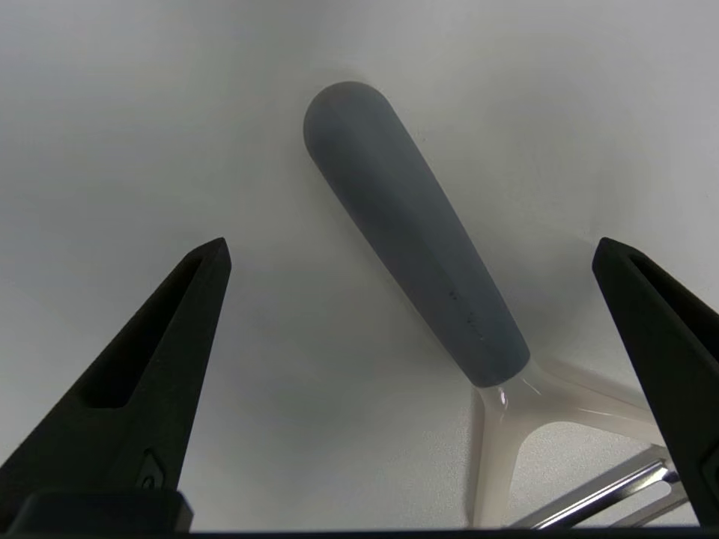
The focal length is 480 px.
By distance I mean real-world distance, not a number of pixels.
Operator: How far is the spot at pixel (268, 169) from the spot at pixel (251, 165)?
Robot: 0.5 centimetres.
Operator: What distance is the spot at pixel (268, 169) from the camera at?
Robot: 14.0 centimetres.
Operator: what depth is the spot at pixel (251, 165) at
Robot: 14.1 centimetres.
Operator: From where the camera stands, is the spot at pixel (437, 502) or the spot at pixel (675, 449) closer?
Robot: The spot at pixel (675, 449).
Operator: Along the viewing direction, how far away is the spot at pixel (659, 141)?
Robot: 13.0 centimetres.
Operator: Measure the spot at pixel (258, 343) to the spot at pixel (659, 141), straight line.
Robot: 12.8 centimetres.
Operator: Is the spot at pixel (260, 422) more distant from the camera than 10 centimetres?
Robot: Yep.
